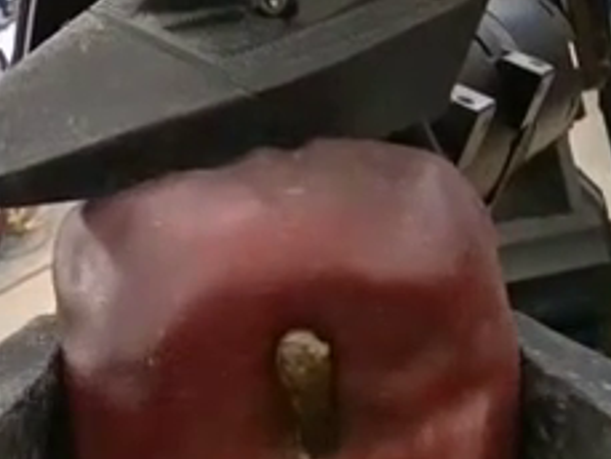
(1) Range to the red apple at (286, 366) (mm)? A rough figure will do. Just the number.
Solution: 81
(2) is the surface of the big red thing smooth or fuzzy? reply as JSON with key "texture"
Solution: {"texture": "smooth"}
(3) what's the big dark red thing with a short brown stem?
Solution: a red apple
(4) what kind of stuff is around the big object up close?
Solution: black mechanical parts
